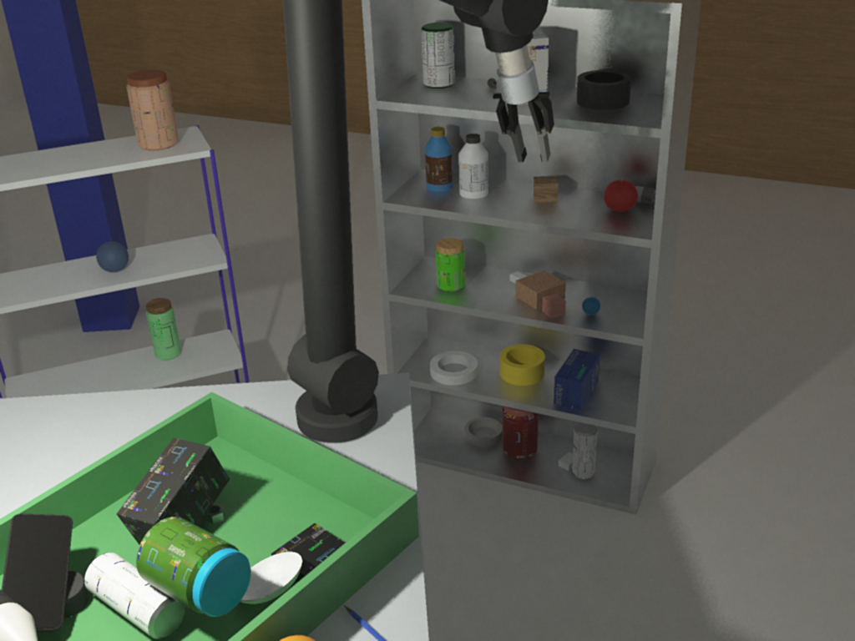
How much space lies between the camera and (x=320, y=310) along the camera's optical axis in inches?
55.93

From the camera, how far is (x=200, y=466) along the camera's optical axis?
4.294ft

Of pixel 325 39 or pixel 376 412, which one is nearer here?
pixel 325 39

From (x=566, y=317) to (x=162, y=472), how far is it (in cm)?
105.4

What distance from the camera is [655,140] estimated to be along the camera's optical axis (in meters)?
2.026

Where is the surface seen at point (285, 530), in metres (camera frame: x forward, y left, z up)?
(1.335, 0.190, -0.283)

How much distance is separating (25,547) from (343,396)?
18.77 inches

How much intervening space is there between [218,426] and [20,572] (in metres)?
0.387

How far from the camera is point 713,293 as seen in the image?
312.9cm

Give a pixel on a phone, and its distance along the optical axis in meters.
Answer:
(38, 567), 1.206 meters

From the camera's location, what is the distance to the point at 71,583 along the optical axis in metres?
1.222

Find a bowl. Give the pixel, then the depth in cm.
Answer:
(272, 577), 124.0 cm

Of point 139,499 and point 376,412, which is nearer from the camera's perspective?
point 139,499

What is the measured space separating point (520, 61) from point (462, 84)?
601mm

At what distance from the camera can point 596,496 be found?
7.502 ft

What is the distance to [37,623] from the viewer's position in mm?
1164

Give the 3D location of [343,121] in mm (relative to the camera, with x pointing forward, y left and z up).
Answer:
(1310, 111, 263)

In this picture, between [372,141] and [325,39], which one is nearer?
[325,39]

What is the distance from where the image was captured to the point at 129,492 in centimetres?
141.4
